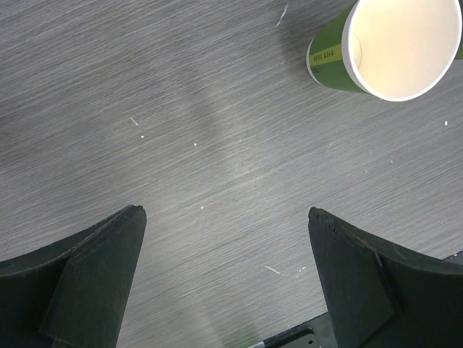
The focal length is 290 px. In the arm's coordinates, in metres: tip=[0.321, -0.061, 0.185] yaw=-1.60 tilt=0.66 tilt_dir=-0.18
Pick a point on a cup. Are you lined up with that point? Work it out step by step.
Cup: pixel (383, 64)
Where the gripper would land if lowered vertically: (208, 157)
Offset right in the picture ≈ 0.155 m
Offset up in the picture ≈ 0.093 m
Picture right, in the arm's axes = (cos(yaw), sin(yaw)) = (cos(-1.60), sin(-1.60)) = (-0.029, -1.000)
Picture up, in the arm's axes = (-sin(yaw), cos(yaw)) = (1.000, -0.029)
Move = offset right × picture right + offset up × picture up = 0.155 × (-0.029, -1.000) + 0.093 × (1.000, -0.029) = (0.089, -0.158) m
Target = tip + move = (0.321, -0.061) + (0.089, -0.158) = (0.410, -0.219) m
Length of the move = √(0.089² + (-0.158)²) = 0.181 m
Lined up (within 0.02 m)? 0.181 ≥ 0.02, so no
